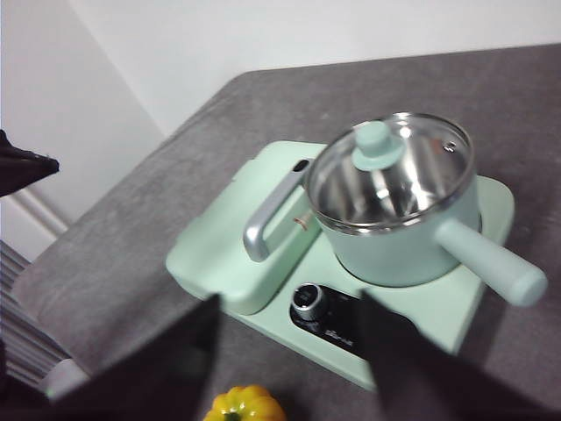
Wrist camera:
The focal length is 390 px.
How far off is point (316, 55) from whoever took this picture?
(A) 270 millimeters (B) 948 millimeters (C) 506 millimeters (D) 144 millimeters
B
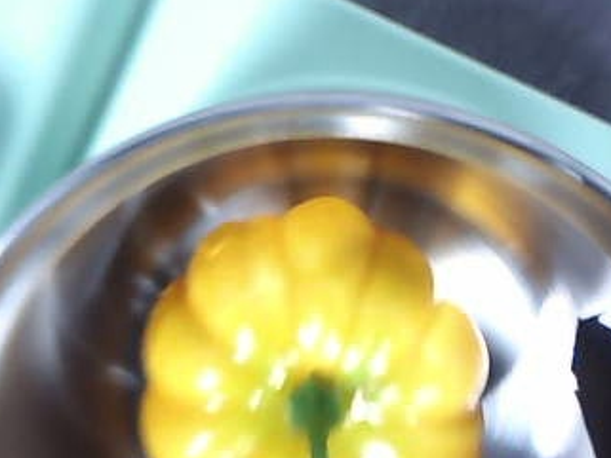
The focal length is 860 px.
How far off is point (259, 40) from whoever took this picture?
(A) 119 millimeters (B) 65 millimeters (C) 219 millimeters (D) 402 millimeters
C
